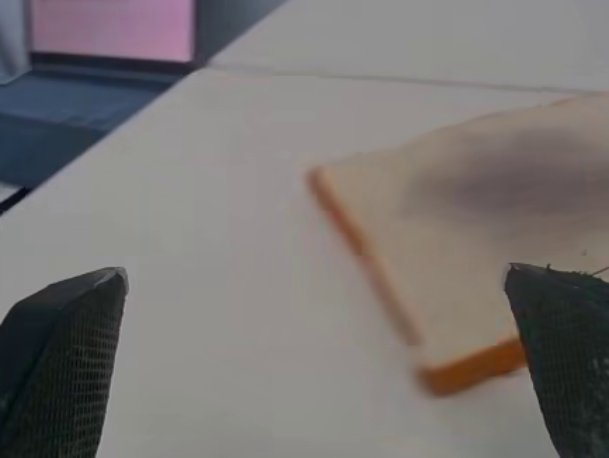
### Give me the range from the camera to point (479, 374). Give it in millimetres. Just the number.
150

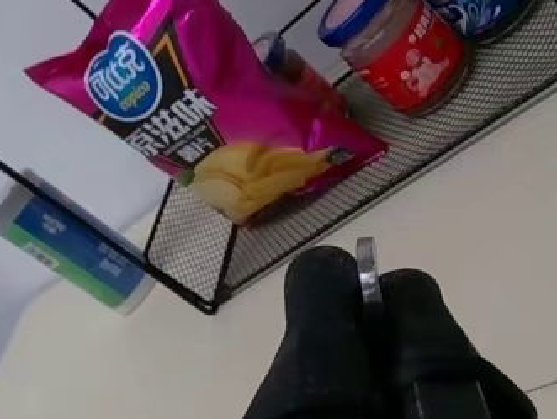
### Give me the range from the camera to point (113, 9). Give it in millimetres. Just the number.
391

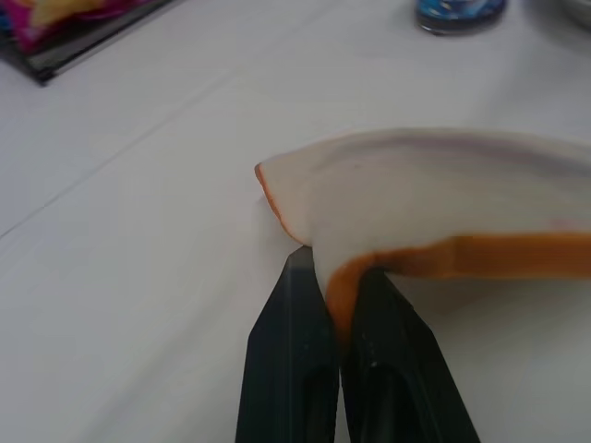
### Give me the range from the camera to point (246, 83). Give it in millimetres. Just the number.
242

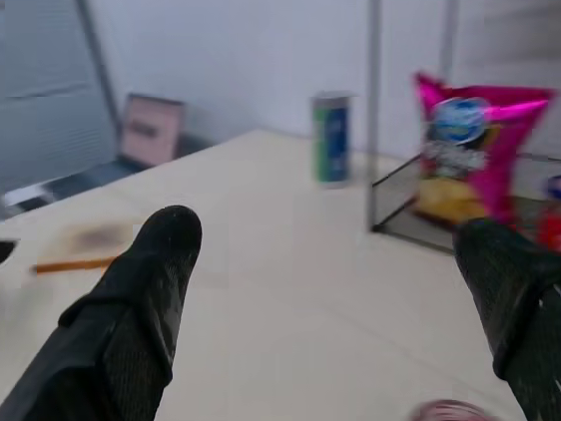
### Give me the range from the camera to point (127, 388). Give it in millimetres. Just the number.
64

